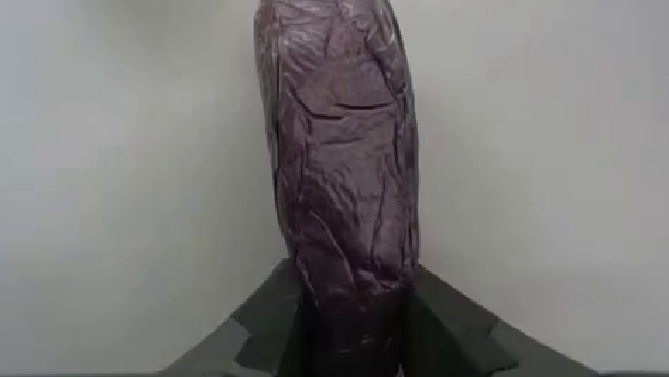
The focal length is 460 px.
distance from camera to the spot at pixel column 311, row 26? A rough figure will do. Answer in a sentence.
Relative to the camera, the spot at pixel column 311, row 26 sits at a depth of 9 centimetres.

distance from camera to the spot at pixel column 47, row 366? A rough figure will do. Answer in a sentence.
Relative to the camera, the spot at pixel column 47, row 366 sits at a depth of 12 centimetres.

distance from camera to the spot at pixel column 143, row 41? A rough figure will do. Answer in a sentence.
Relative to the camera, the spot at pixel column 143, row 41 sits at a depth of 13 centimetres.

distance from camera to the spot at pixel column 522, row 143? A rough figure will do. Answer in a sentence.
Relative to the camera, the spot at pixel column 522, row 143 sits at a depth of 13 centimetres.

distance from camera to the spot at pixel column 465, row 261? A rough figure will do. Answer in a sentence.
Relative to the camera, the spot at pixel column 465, row 261 sits at a depth of 12 centimetres.

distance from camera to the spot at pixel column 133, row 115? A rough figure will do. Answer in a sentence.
Relative to the camera, the spot at pixel column 133, row 115 sits at a depth of 13 centimetres.

